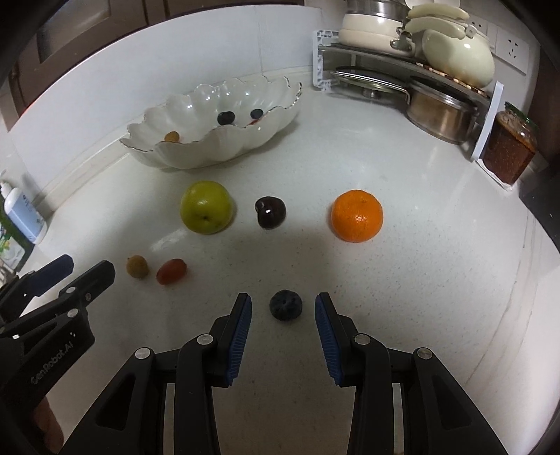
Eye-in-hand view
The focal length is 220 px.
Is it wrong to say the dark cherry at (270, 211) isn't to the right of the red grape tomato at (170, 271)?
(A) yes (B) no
(A)

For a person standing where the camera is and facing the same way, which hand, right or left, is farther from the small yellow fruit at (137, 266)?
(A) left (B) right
(B)

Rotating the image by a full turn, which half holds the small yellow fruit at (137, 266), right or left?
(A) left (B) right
(A)

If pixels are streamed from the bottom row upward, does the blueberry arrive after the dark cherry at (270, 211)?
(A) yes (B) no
(B)

